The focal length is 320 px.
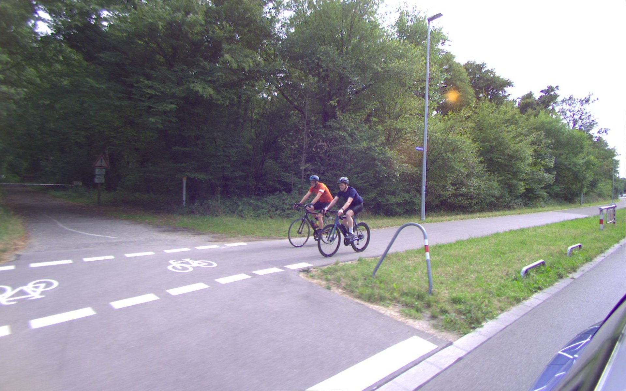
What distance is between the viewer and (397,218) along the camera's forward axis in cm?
1399

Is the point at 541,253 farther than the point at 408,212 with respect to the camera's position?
No

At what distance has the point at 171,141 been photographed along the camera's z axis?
15.8 metres

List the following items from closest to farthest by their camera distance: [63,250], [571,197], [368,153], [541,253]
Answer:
[63,250] → [541,253] → [368,153] → [571,197]

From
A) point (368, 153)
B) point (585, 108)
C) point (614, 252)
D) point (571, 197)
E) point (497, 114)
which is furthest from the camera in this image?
point (585, 108)

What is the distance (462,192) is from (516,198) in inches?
299

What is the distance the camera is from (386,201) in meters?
15.0

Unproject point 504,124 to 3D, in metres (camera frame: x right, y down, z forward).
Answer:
(14.01, -4.59, 23.13)

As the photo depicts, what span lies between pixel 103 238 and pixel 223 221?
4071 millimetres

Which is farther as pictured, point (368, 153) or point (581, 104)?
point (581, 104)

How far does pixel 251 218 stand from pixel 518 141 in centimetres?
2458

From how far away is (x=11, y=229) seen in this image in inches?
297

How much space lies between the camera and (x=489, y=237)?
9999 millimetres

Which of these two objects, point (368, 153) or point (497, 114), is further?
point (497, 114)

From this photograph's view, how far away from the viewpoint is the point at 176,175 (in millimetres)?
13692

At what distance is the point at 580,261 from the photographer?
6994 millimetres

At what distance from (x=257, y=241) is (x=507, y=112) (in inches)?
883

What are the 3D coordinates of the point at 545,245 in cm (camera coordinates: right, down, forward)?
(686, 150, 937)

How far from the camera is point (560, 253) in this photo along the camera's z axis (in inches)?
305

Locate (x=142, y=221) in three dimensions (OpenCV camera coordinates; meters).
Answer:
(-5.88, 1.02, 11.46)

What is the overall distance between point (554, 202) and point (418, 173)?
75.8ft

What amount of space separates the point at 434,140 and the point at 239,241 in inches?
526

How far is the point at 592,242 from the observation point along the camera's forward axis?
9.16m
